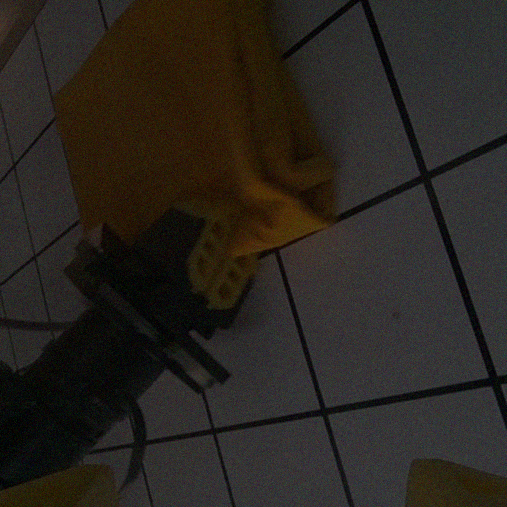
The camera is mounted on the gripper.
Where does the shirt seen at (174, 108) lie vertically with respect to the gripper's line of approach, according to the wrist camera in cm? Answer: up 2.7 cm
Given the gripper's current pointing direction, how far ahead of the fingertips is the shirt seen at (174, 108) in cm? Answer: 29.6 cm
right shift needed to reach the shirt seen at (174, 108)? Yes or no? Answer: no
